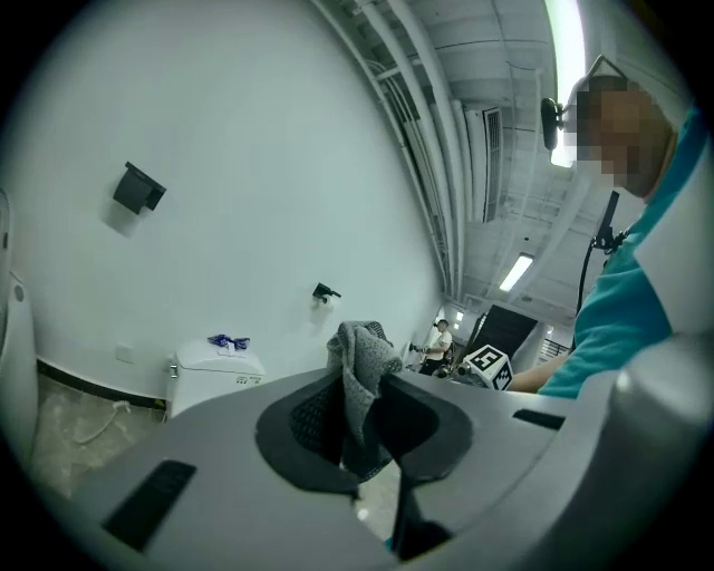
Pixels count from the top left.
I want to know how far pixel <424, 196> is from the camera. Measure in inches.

68.4 inches

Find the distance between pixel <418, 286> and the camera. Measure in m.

2.566 metres

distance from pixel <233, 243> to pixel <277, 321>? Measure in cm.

52.4 centimetres

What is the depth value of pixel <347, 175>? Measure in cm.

102.5 centimetres

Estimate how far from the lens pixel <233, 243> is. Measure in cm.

67.5 centimetres

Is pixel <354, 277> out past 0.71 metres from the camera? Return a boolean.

true

